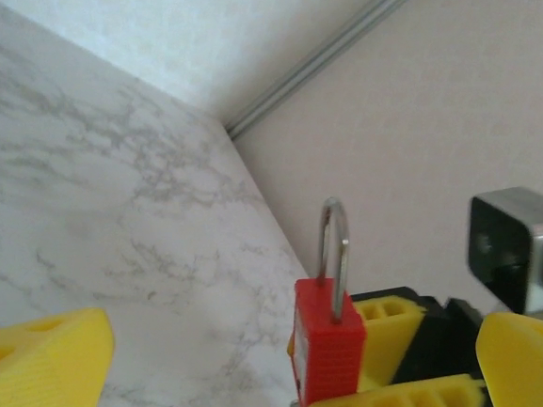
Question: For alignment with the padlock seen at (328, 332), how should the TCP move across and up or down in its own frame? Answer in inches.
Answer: 0.4 in right, 0.9 in down

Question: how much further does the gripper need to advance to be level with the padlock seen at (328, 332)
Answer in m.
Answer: 0.021 m

